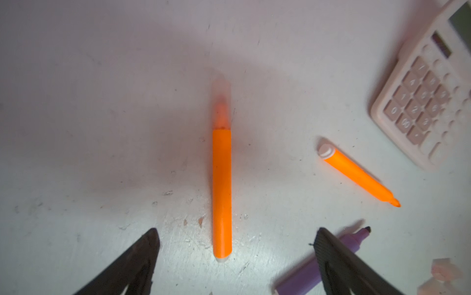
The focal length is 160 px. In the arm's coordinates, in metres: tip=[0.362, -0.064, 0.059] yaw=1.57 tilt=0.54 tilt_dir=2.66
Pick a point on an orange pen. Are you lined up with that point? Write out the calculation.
Orange pen: at (221, 86)
Going straight down, the gripper lands at: (222, 215)
Offset right in the picture ≈ 0.000 m
Offset up in the picture ≈ 0.097 m
Picture right, in the arm's axes = (cos(yaw), sin(yaw)) = (cos(1.57), sin(1.57)) = (0.001, 1.000)
Picture up, in the arm's axes = (-sin(yaw), cos(yaw)) = (-1.000, 0.001)
Move = offset right × picture right + offset up × picture up = 0.000 × (0.001, 1.000) + 0.097 × (-1.000, 0.001) = (-0.097, 0.000) m
Goal = tip + move = (0.362, -0.064) + (-0.097, 0.000) = (0.265, -0.064) m
Length of the move = √((-0.097)² + 0.000²) = 0.097 m
Lined up (within 0.02 m)? 0.097 ≥ 0.02, so no
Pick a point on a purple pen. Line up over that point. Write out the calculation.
Purple pen: at (305, 279)
Going straight down, the gripper lands at: (222, 215)
Offset right in the picture ≈ 0.079 m
Offset up in the picture ≈ -0.066 m
Picture right, in the arm's axes = (cos(yaw), sin(yaw)) = (cos(1.57), sin(1.57)) = (0.001, 1.000)
Picture up, in the arm's axes = (-sin(yaw), cos(yaw)) = (-1.000, 0.001)
Move = offset right × picture right + offset up × picture up = 0.079 × (0.001, 1.000) + (-0.066) × (-1.000, 0.001) = (0.066, 0.079) m
Goal = tip + move = (0.362, -0.064) + (0.066, 0.079) = (0.428, 0.015) m
Length of the move = √(0.066² + 0.079²) = 0.103 m
Already lined up (within 0.02 m)? 0.103 ≥ 0.02, so no
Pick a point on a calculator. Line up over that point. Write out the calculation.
Calculator: at (421, 108)
Going straight down, the gripper lands at: (222, 215)
Offset right in the picture ≈ 0.215 m
Offset up in the picture ≈ 0.089 m
Picture right, in the arm's axes = (cos(yaw), sin(yaw)) = (cos(1.57), sin(1.57)) = (0.001, 1.000)
Picture up, in the arm's axes = (-sin(yaw), cos(yaw)) = (-1.000, 0.001)
Move = offset right × picture right + offset up × picture up = 0.215 × (0.001, 1.000) + 0.089 × (-1.000, 0.001) = (-0.089, 0.215) m
Goal = tip + move = (0.362, -0.064) + (-0.089, 0.215) = (0.273, 0.151) m
Length of the move = √((-0.089)² + 0.215²) = 0.233 m
Already lined up (within 0.02 m)? 0.233 ≥ 0.02, so no
